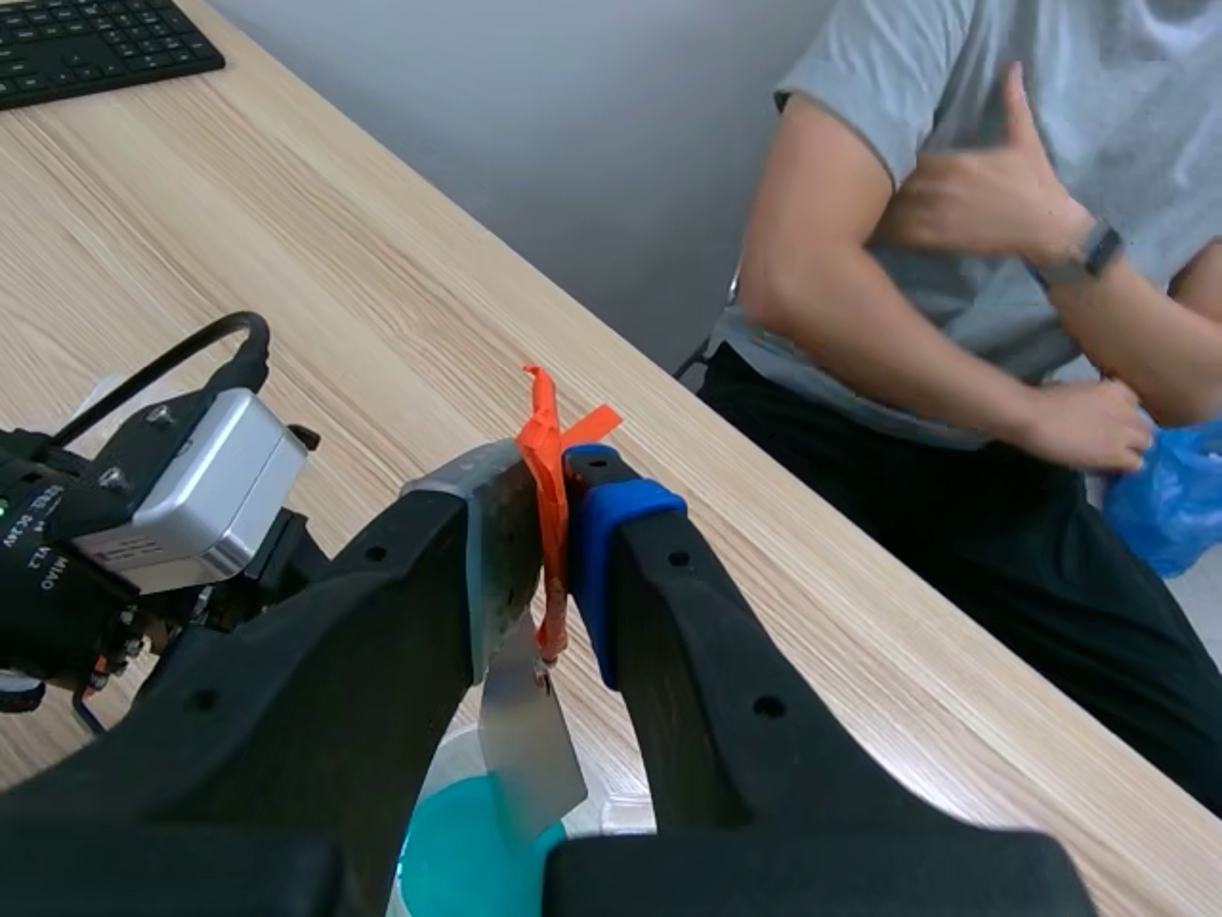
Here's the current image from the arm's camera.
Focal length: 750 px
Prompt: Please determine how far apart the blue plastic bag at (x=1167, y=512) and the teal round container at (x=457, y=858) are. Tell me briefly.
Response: Approximately 182.2 centimeters.

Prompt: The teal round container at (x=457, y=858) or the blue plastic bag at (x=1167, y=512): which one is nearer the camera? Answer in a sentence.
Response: The teal round container is closer to the camera.

